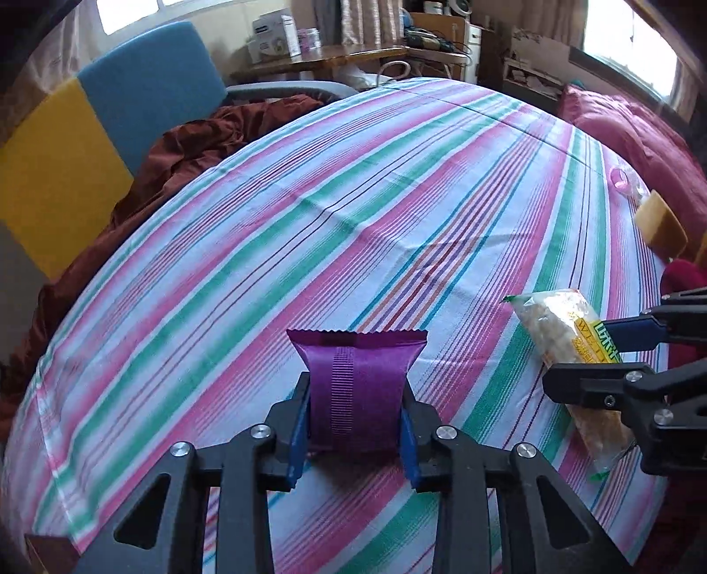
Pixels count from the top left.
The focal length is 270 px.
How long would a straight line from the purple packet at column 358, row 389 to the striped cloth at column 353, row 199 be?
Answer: 6.2in.
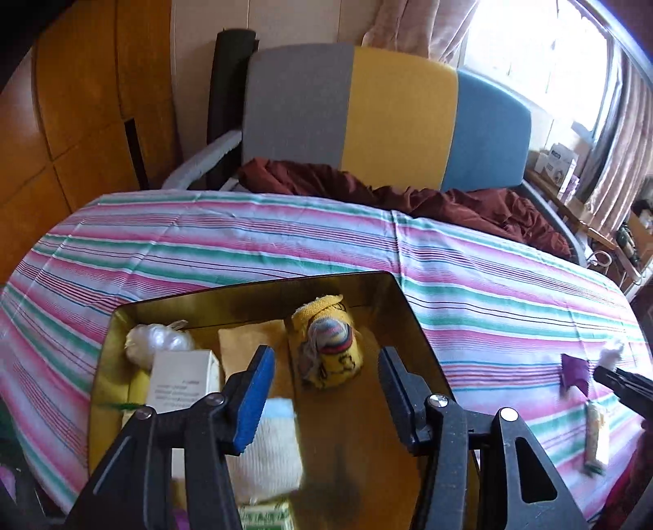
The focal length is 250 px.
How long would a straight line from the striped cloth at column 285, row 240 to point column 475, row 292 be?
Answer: 10.4in.
